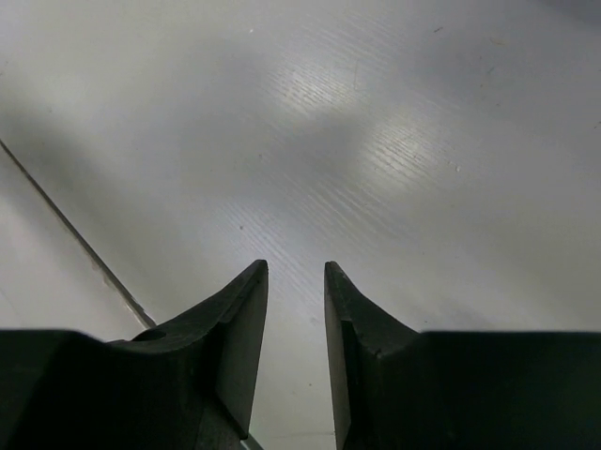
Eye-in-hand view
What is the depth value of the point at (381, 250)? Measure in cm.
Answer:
That's 26.3 cm.
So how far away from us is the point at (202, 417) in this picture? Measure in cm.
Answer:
Estimated at 6.4 cm.
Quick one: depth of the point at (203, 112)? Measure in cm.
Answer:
Depth: 33.3 cm.
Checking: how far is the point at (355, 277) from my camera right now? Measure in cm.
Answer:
27.1 cm.
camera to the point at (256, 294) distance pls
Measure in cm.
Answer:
It's roughly 11.6 cm from the lens.
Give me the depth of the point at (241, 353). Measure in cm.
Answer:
About 9.2 cm.
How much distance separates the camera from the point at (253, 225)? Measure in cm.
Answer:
That's 30.9 cm.
